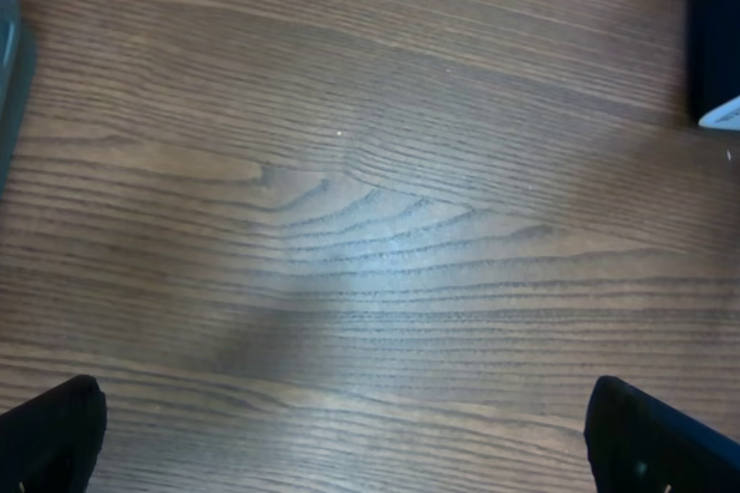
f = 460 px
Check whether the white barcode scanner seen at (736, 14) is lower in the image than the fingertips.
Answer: No.
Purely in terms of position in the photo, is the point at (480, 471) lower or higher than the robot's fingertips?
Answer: Lower.
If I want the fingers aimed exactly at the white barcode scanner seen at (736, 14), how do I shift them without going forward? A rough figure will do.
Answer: Right 10 in, up 3 in.
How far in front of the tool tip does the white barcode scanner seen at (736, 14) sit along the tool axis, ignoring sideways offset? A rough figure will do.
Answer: About 10 in.
